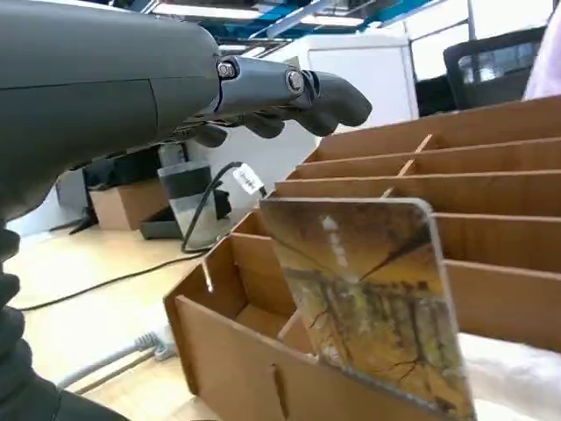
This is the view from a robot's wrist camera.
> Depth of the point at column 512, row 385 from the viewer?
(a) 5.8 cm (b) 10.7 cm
(b) 10.7 cm
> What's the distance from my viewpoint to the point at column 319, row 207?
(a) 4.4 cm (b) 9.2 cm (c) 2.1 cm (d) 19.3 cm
(b) 9.2 cm
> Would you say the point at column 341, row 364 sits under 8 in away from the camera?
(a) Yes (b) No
(a) Yes
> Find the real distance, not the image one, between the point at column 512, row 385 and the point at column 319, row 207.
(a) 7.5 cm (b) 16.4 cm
(a) 7.5 cm
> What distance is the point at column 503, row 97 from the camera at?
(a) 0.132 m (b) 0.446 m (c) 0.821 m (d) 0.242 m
(c) 0.821 m
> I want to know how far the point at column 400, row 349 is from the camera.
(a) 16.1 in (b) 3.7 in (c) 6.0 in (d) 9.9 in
(b) 3.7 in
